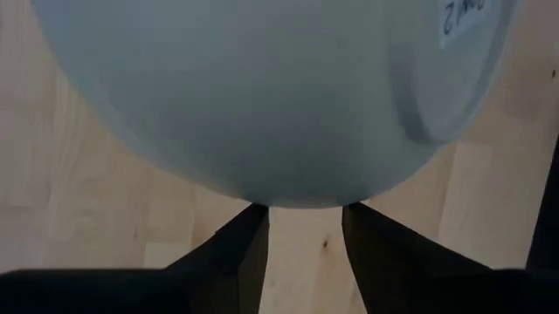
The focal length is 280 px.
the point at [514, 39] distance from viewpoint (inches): 11.5
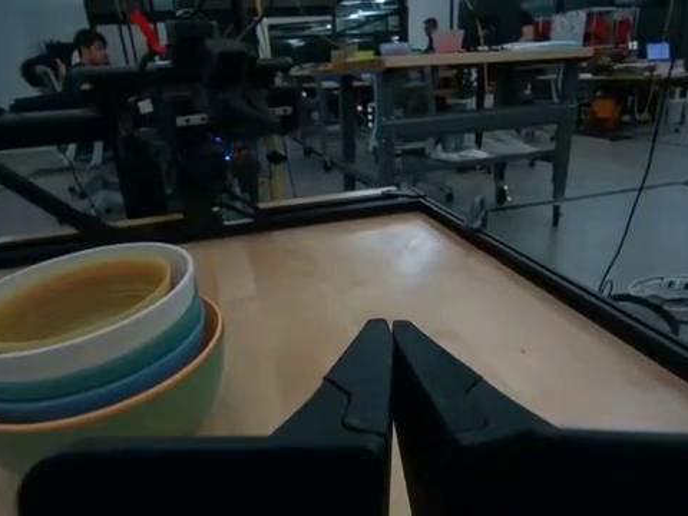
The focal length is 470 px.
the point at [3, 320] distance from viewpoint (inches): 11.8
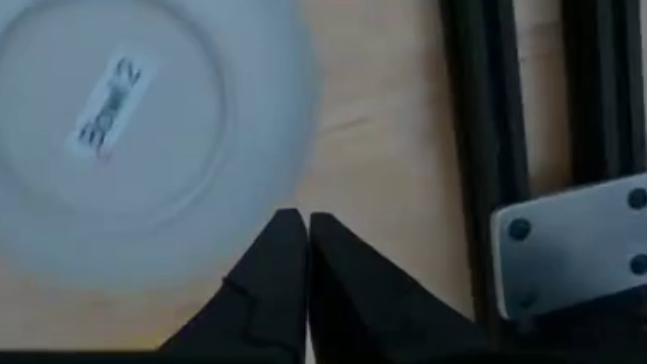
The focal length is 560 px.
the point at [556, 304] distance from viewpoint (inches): 10.3
